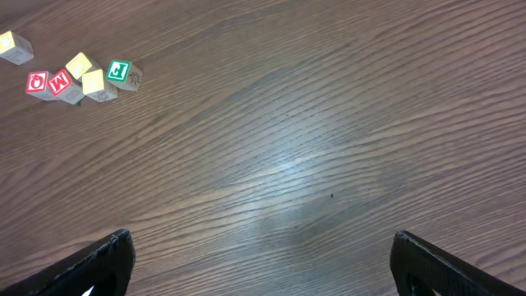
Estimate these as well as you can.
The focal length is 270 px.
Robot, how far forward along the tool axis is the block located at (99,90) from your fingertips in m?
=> Estimated 0.276m.
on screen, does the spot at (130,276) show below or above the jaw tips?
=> The spot at (130,276) appears below the jaw tips in the 2D image.
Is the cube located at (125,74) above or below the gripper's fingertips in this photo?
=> In the photo, the cube located at (125,74) is above the gripper's fingertips.
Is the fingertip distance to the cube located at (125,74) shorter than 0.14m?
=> no
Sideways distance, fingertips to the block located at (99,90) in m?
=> It comes to 0.214m left.
